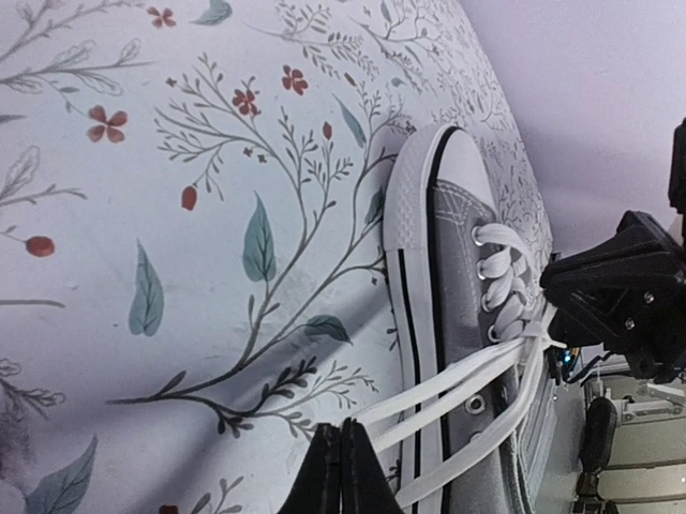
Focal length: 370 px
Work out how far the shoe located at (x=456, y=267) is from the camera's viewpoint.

It's about 15.6 centimeters away.

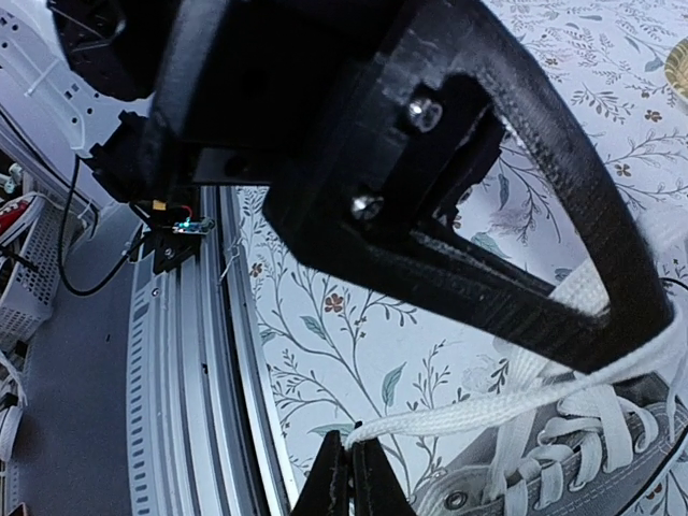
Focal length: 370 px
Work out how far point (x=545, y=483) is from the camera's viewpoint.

It's about 10.1 centimeters away.

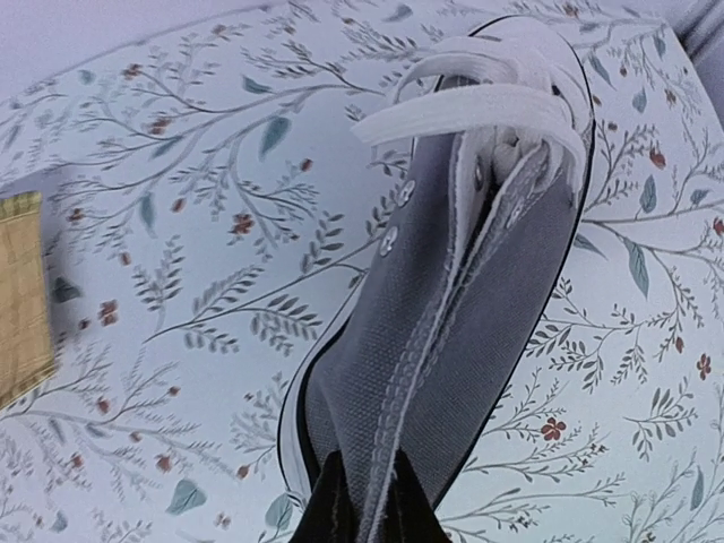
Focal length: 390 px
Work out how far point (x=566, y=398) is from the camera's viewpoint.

It's about 19.0 centimeters away.

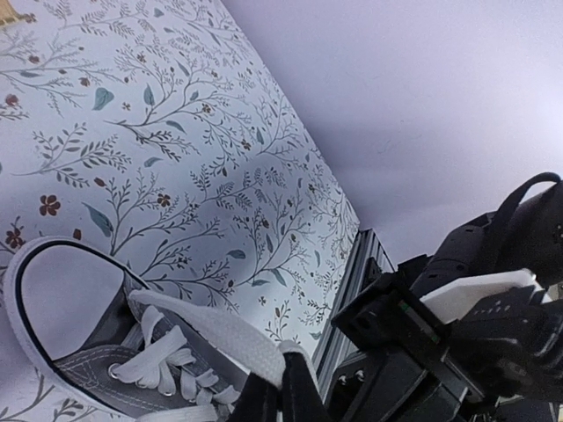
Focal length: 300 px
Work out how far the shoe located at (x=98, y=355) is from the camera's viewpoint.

It's about 11.8 centimeters away.

